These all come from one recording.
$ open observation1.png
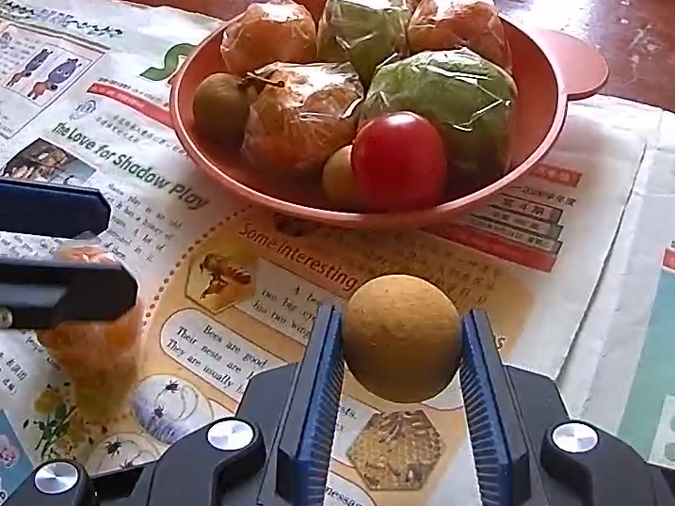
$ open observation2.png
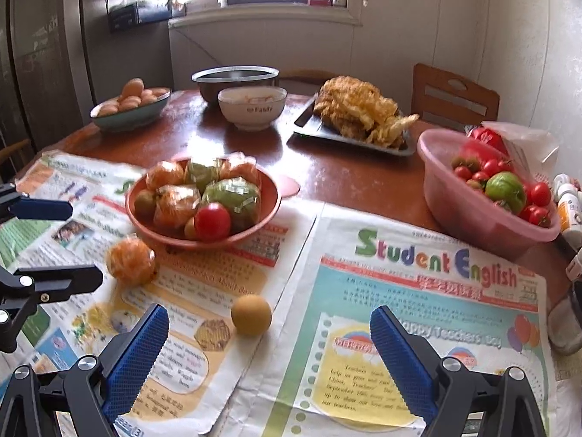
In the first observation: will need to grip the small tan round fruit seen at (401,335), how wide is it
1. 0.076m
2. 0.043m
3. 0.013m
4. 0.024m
4
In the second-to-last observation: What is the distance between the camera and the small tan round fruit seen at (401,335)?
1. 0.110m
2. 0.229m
1
